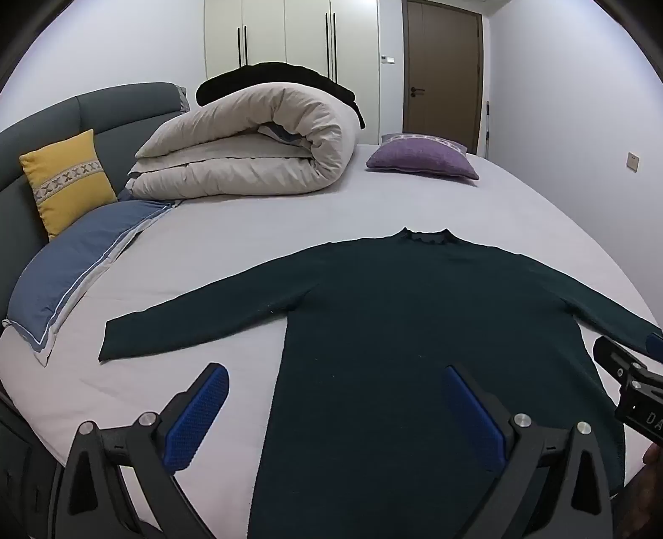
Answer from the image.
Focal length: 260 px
The spot at pixel (417, 175) sits 87.3 cm from the camera.
Given the spot at pixel (301, 351) and the spot at pixel (303, 165), the farther one from the lens is the spot at pixel (303, 165).
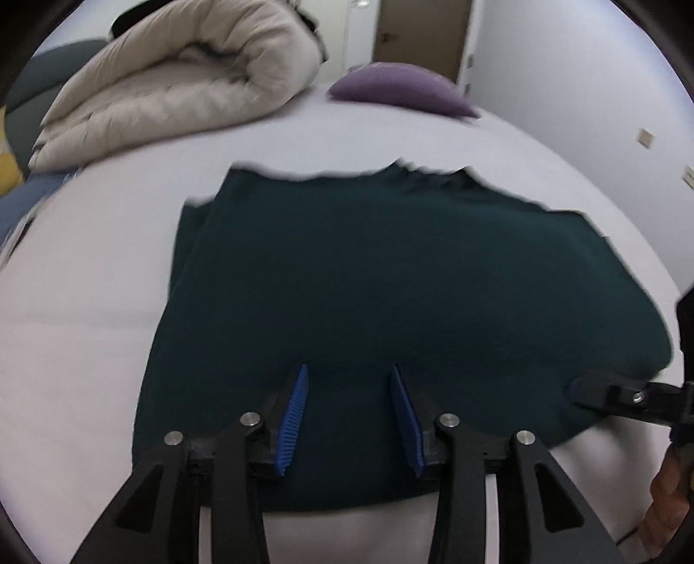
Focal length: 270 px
The spot at pixel (540, 232) sits 23.2 cm from the camera.
Given the spot at pixel (237, 115) and the spot at pixel (302, 234), the farther one from the lens is the spot at pixel (237, 115).
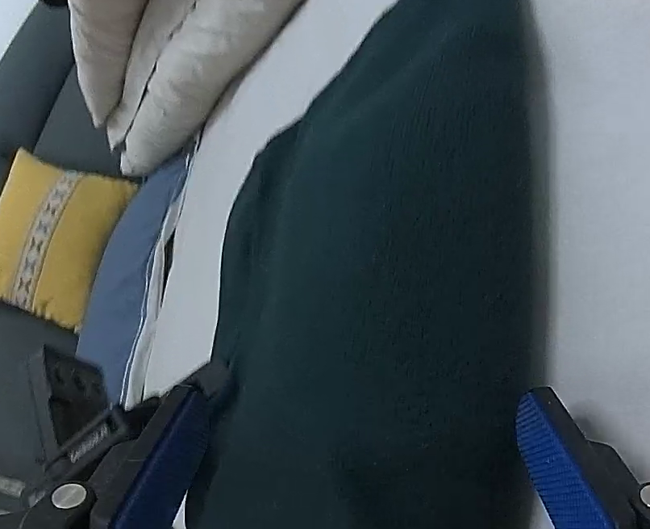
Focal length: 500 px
The spot at pixel (39, 145) sits 145.6 cm from the camera.
Given the spot at pixel (648, 343) and the spot at pixel (464, 152), the farther one from the lens is the spot at pixel (464, 152).
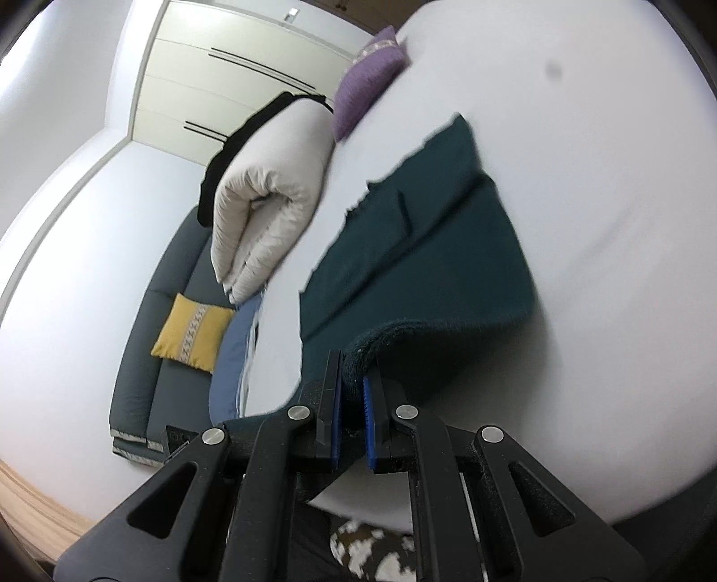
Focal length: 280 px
The spot at pixel (159, 294) sits 163.0 cm from the camera.
Given the spot at pixel (276, 281) and the spot at pixel (153, 186), the farther one from the lens is the spot at pixel (153, 186).
